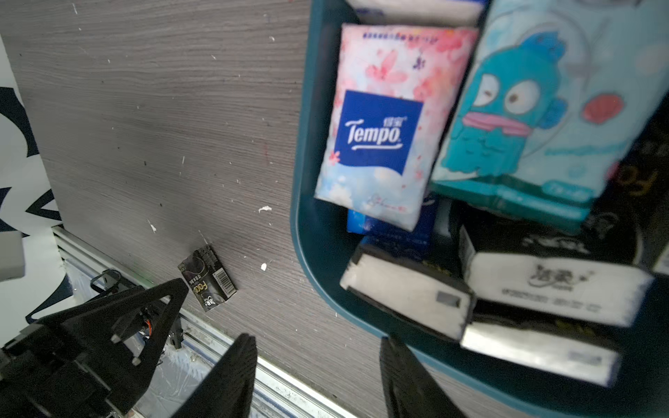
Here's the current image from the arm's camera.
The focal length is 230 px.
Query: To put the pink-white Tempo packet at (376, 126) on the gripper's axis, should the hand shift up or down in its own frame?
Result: up
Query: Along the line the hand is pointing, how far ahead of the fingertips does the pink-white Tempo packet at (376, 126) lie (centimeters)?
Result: 4.2 cm
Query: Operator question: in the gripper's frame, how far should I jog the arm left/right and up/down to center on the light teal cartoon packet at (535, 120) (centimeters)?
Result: 6.9 cm to the right, 7.8 cm up
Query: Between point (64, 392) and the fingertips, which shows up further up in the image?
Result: the fingertips
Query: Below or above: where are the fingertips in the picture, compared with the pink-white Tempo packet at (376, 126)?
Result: below
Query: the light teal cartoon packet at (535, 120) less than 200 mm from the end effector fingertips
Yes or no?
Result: yes
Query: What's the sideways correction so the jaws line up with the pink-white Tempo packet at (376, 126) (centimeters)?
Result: 2.2 cm to the right
